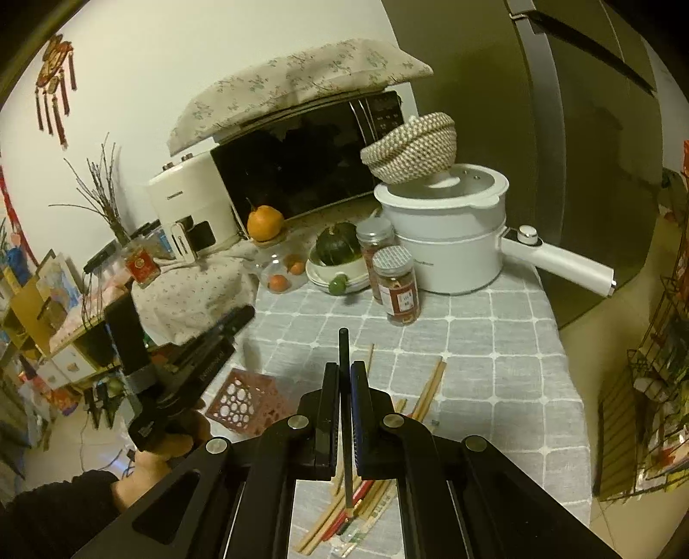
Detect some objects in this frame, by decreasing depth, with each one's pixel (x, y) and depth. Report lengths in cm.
1. glass jar: [142, 266], 64.3 cm
2. white air fryer: [190, 198], 56.3 cm
3. black microwave oven: [299, 163], 52.3 cm
4. green pumpkin: [338, 244], 49.2 cm
5. orange pumpkin: [264, 222], 48.9 cm
6. glass jar: [373, 234], 38.5 cm
7. glass jar: [393, 265], 35.3 cm
8. white electric pot: [451, 222], 33.6 cm
9. woven basket: [425, 145], 32.3 cm

